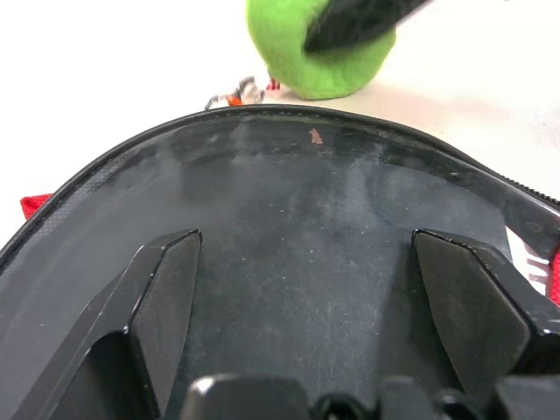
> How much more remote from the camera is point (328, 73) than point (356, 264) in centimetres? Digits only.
5.2
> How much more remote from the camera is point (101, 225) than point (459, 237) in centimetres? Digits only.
2.7
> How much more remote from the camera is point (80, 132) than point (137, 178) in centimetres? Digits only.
4.0
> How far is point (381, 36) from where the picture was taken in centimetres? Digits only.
13.8
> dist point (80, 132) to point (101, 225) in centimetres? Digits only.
7.6
